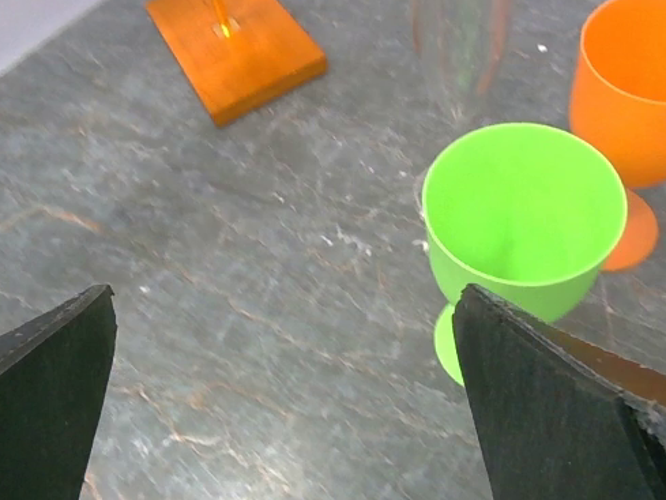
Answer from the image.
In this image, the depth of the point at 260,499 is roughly 14.5 inches.
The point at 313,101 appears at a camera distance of 21.1 inches.
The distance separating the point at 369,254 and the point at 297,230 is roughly 2.4 inches.
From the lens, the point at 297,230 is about 18.3 inches away.
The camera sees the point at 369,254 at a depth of 17.5 inches.
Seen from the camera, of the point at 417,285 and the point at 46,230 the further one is the point at 46,230.
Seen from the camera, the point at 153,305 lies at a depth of 17.7 inches.
